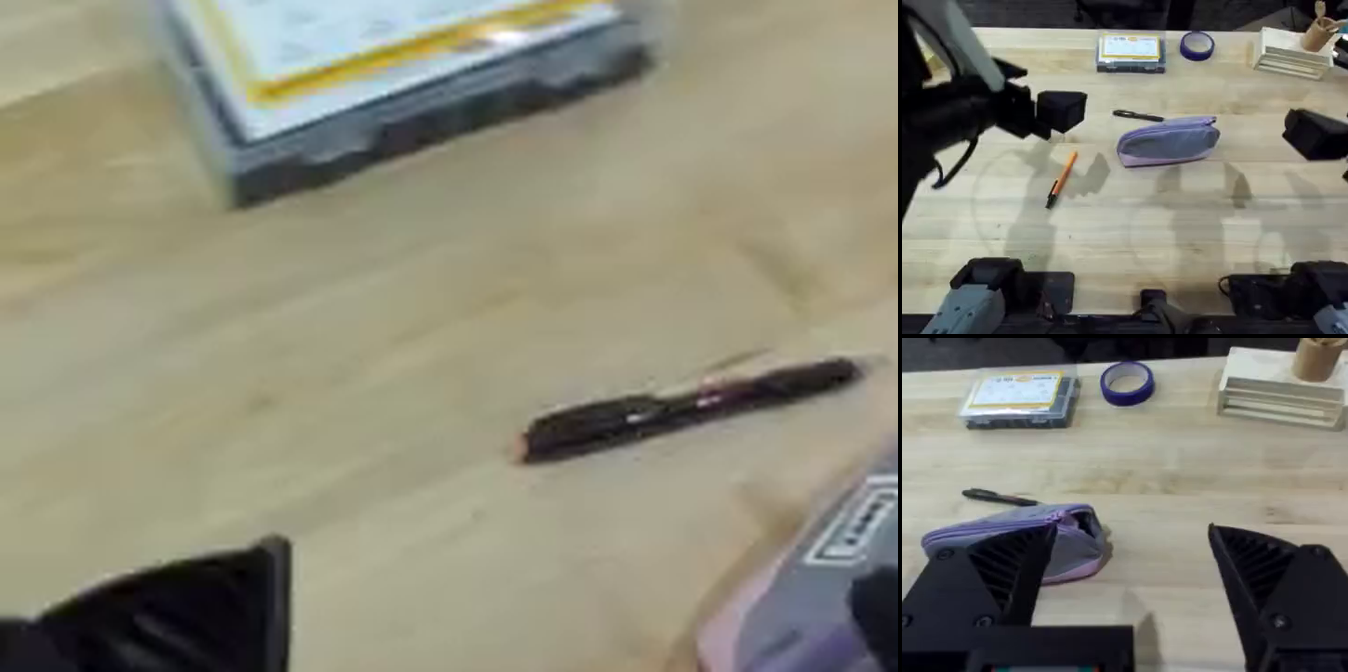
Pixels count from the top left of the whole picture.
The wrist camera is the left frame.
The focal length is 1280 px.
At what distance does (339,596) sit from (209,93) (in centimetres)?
20.7

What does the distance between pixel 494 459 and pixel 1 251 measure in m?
0.20

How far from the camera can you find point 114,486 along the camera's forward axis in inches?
16.89

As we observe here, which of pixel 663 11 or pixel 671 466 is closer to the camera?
pixel 671 466

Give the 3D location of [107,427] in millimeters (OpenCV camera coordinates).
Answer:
(-120, 32, 440)

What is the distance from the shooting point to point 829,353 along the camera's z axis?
48.8cm

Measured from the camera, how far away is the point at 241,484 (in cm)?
43.5

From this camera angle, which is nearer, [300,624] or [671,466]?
[300,624]

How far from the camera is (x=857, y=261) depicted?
511 millimetres

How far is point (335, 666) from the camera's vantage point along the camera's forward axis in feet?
1.33

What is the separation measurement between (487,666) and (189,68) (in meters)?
0.27

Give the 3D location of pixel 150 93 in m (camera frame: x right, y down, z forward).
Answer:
(-0.121, -0.097, 0.516)

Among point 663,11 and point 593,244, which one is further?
point 663,11

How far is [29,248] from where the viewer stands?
0.47 m

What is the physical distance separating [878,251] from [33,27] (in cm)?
34.6

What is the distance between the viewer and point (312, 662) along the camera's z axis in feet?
1.33

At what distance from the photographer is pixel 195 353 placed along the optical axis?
459 millimetres
